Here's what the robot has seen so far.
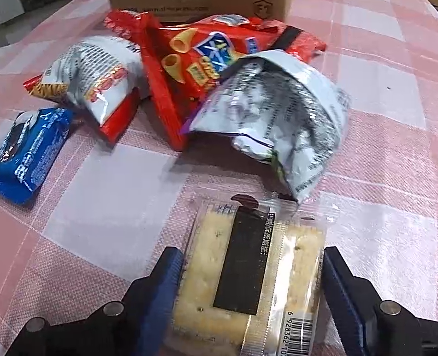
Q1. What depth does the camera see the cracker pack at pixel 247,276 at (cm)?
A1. 10.5cm

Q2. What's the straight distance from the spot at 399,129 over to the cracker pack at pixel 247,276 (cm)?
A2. 15.1cm

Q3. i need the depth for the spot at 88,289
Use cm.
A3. 13.0cm

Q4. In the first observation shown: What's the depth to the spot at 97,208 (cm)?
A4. 15.7cm

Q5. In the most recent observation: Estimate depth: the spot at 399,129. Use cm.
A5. 16.9cm

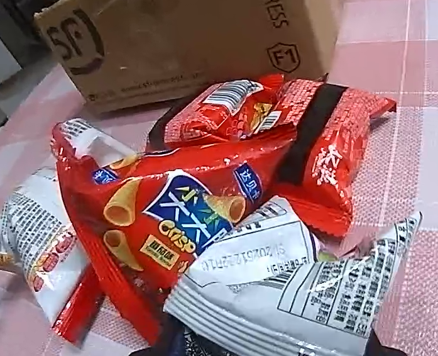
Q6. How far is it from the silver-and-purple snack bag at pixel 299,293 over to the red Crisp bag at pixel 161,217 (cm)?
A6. 6.2cm

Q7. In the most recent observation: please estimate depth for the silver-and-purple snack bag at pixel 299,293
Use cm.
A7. 9.3cm

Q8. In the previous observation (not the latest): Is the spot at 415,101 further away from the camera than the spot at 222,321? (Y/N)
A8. Y

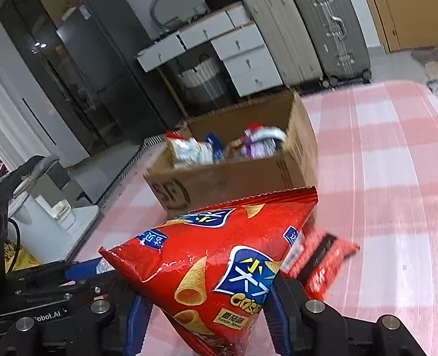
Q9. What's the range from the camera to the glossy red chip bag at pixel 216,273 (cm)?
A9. 8.6cm

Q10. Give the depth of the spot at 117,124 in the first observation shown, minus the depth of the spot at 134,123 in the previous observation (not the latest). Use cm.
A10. -12.2cm

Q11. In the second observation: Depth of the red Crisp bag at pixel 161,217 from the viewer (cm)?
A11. 13.7cm

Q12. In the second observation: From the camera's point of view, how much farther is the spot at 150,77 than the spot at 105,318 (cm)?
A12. 9.7cm

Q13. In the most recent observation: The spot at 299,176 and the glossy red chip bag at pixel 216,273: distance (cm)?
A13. 20.0cm

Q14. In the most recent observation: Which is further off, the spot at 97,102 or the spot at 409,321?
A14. The spot at 97,102

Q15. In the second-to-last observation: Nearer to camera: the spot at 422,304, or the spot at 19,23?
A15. The spot at 422,304

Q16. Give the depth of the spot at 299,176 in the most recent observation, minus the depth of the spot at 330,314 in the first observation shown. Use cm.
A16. 15.3cm

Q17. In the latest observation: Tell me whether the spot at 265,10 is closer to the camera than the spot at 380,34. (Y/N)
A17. Y

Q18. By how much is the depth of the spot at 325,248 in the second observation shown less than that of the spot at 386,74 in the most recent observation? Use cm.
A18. 144.0cm

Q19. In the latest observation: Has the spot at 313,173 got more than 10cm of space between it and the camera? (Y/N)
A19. Y

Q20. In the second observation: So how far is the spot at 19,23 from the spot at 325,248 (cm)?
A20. 339.4cm

